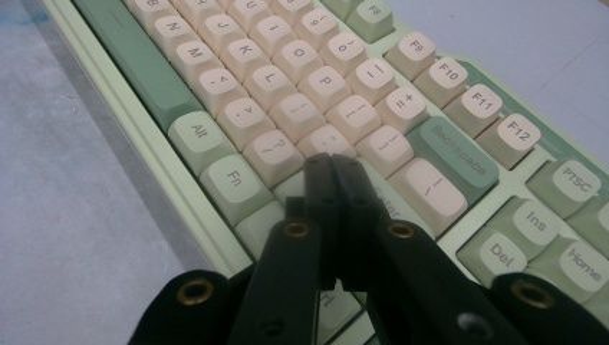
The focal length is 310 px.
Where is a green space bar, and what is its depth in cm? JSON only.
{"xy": [170, 101], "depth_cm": 11.9}
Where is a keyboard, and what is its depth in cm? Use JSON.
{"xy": [246, 85], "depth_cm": 13.0}
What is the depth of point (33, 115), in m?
0.138
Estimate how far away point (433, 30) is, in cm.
21.4
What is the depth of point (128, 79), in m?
0.130
